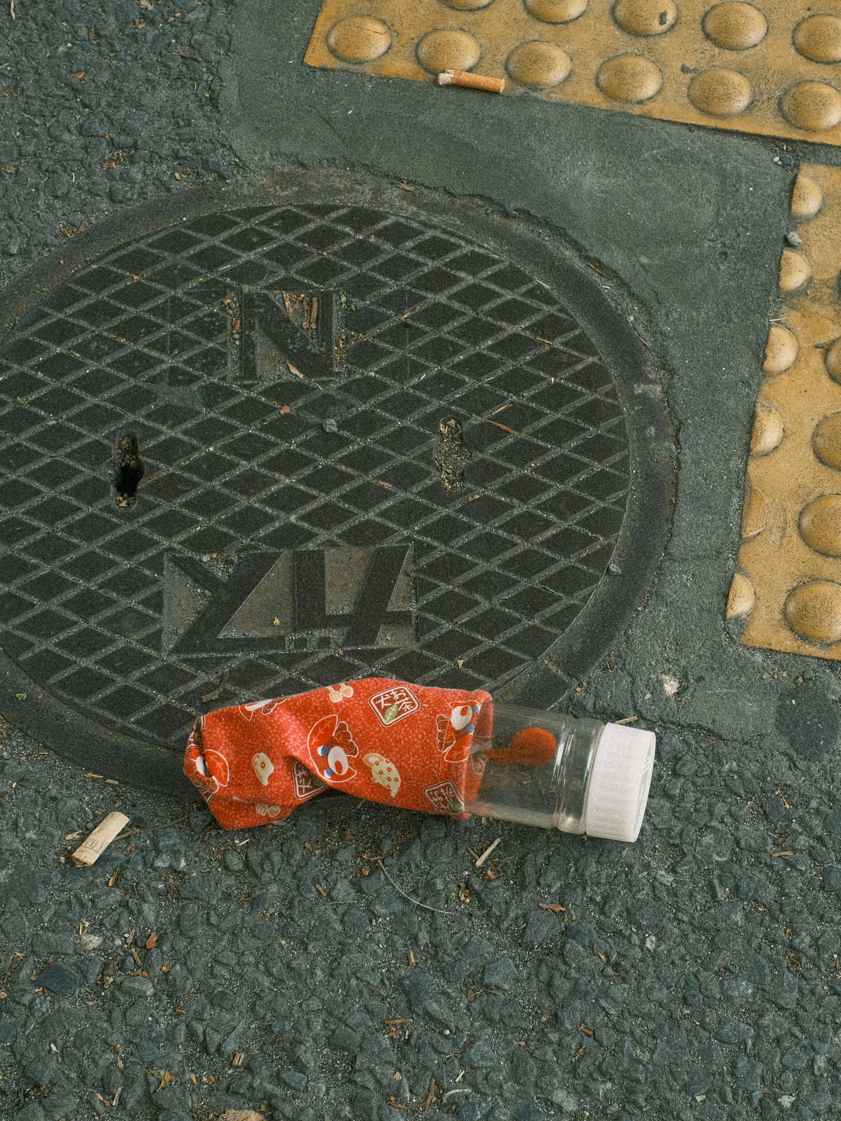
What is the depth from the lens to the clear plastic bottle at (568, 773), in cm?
203.1
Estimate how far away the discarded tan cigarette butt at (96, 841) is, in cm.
202.9
